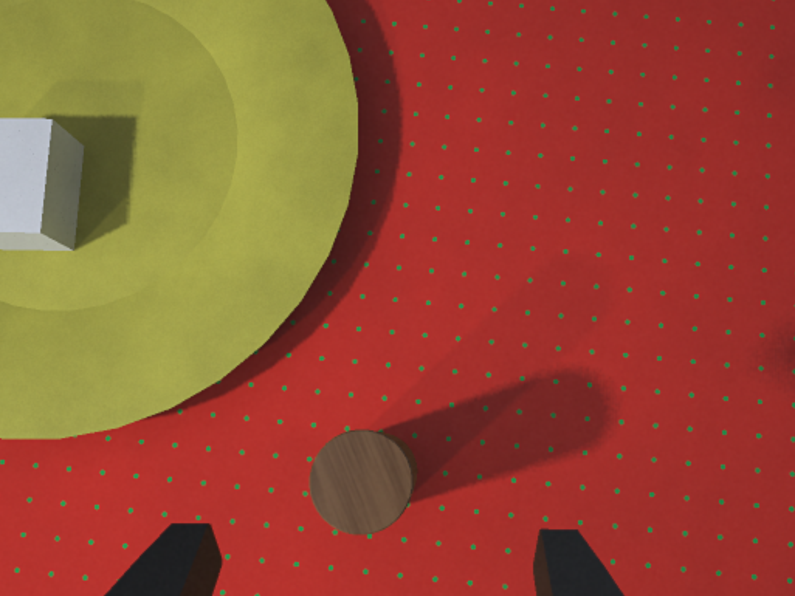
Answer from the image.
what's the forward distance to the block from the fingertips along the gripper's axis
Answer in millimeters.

160 mm

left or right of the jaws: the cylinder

left

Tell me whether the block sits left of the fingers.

yes

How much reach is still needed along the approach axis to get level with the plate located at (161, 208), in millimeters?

176 mm

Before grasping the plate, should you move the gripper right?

no

